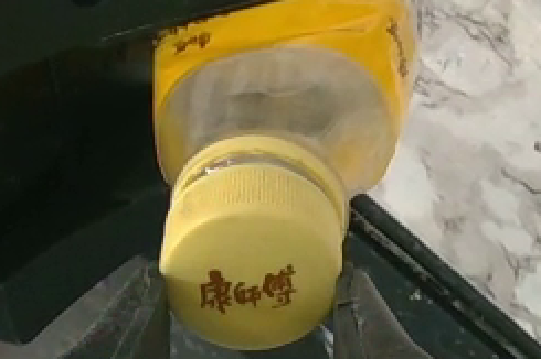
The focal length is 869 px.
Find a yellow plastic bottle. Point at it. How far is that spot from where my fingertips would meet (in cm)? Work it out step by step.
Where the fingertips would meet: at (261, 286), depth ≈ 14.9 cm
Yellow plastic bottle: at (294, 58), depth ≈ 18.6 cm
Forward = object depth − fingertip depth = 18.6 − 14.9 = 3.7 cm
Right of the fingertips ≈ 0.6 cm
Down from the fingertips ≈ -4.4 cm
Distance = √(forward² + right² + down²) = √(3.7² + 0.6² + (-4.4)²) = 5.8 cm
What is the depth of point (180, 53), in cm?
19.8
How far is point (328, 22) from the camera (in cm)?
19.3
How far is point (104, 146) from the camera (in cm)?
23.3
